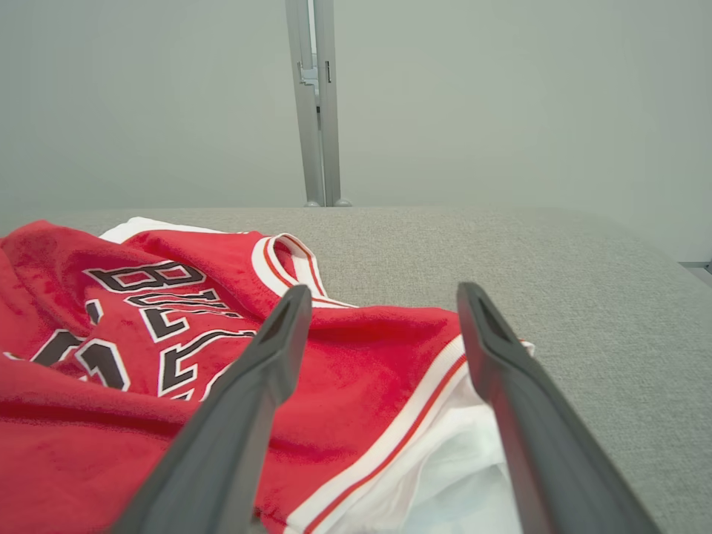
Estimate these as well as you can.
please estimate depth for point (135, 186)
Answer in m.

0.765 meters

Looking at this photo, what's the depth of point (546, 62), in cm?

64.4 centimeters

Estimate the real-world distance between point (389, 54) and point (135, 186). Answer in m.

0.571 meters

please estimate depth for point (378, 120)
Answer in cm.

70.4 centimeters

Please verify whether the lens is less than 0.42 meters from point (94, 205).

No

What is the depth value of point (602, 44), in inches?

24.6 inches

